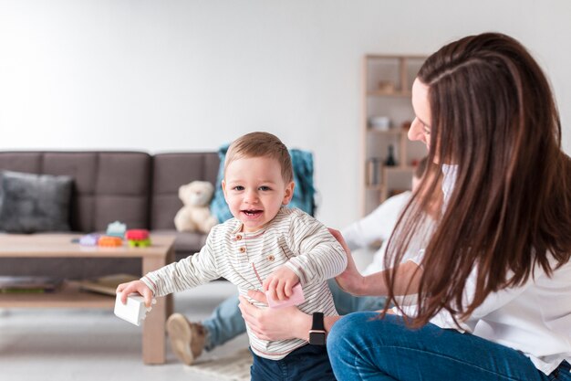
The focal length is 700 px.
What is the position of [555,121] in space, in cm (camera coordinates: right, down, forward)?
(45, -12, 117)

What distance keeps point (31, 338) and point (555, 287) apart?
2553mm

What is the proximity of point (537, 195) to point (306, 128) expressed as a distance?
4739mm

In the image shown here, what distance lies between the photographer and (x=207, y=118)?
571 centimetres

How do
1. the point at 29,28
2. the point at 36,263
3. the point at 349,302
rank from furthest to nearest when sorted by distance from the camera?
the point at 29,28, the point at 36,263, the point at 349,302

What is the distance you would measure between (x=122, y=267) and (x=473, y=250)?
2.72 metres

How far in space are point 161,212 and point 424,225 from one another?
3159 mm

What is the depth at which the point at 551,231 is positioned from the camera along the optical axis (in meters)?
1.20

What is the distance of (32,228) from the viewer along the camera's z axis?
12.8 ft

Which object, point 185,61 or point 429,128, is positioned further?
point 185,61

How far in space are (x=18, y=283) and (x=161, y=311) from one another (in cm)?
74

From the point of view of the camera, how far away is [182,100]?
5.68 metres

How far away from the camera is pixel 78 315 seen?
366 cm

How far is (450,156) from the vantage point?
1185 mm

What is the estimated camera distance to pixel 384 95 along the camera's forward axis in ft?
19.4

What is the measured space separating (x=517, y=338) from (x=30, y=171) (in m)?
3.48

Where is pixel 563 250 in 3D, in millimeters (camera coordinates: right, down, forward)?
(488, 106, 1234)

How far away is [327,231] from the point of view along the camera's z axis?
4.76 ft

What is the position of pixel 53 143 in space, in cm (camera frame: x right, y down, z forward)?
(-184, -37, 557)

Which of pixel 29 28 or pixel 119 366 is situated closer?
pixel 119 366

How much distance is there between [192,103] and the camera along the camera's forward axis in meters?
5.70

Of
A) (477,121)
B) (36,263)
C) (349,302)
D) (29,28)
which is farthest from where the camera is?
(29,28)
